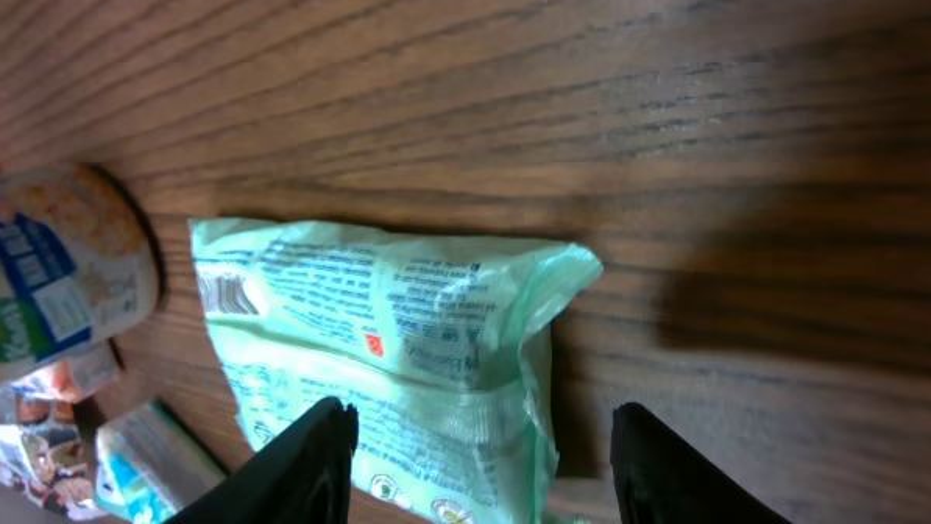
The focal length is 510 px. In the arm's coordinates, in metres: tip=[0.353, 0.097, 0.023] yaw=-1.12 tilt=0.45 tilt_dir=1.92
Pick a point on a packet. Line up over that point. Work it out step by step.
Packet: at (378, 318)
Where the gripper would land: (515, 393)
Gap right in the image ≈ -0.032 m
Gap up in the image ≈ 0.010 m
Image right, in the arm's axes = (cos(yaw), sin(yaw)) = (cos(-1.12), sin(-1.12)) = (0.436, -0.900)
Image up, in the arm's axes = (-sin(yaw), cos(yaw)) = (0.900, 0.436)
Move = gap right × image right + gap up × image up = -0.032 × (0.436, -0.900) + 0.010 × (0.900, 0.436) = (-0.005, 0.033) m
Goal = tip + move = (0.353, 0.097) + (-0.005, 0.033) = (0.348, 0.130) m
Length of the move = √((-0.005)² + 0.033²) = 0.033 m
Lined up before moving (within 0.02 m)? 0.033 ≥ 0.02, so no
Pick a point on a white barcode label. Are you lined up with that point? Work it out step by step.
White barcode label: at (225, 298)
Where the gripper would land: (515, 393)
Gap right in the image ≈ -0.091 m
Gap up in the image ≈ -0.003 m
Image right, in the arm's axes = (cos(yaw), sin(yaw)) = (cos(-1.12), sin(-1.12)) = (0.436, -0.900)
Image up, in the arm's axes = (-sin(yaw), cos(yaw)) = (0.900, 0.436)
Move = gap right × image right + gap up × image up = -0.091 × (0.436, -0.900) + (-0.003) × (0.900, 0.436) = (-0.042, 0.081) m
Goal = tip + move = (0.353, 0.097) + (-0.042, 0.081) = (0.311, 0.178) m
Length of the move = √((-0.042)² + 0.081²) = 0.091 m
Lined up (within 0.02 m)? 0.091 ≥ 0.02, so no
